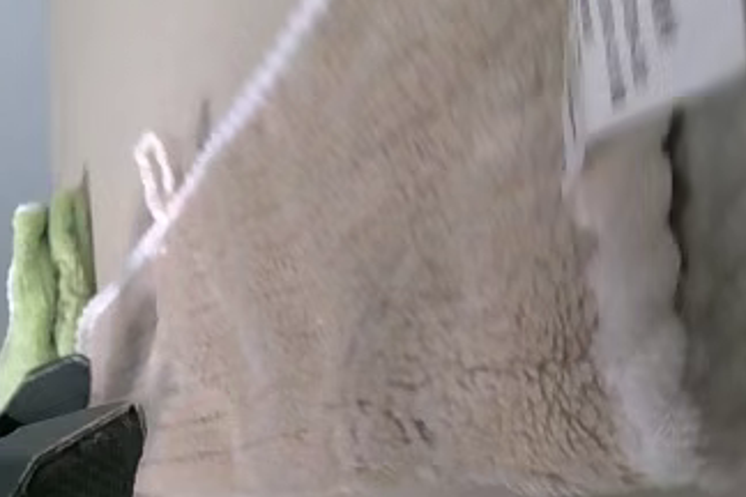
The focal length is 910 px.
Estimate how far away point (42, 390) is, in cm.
37.3
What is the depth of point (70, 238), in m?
0.568
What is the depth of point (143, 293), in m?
0.359
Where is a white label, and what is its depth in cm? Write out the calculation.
Pixel: (650, 5)
Edges: (569, 27), (742, 1)
Span in the image = √((742 - 569)² + (27 - 1)²) = 175 px
Physical span ≈ 2.0 cm
Distance from the camera = focal length · physical span / span in the image = 910 · 2.0 / 175 = 10.4 cm
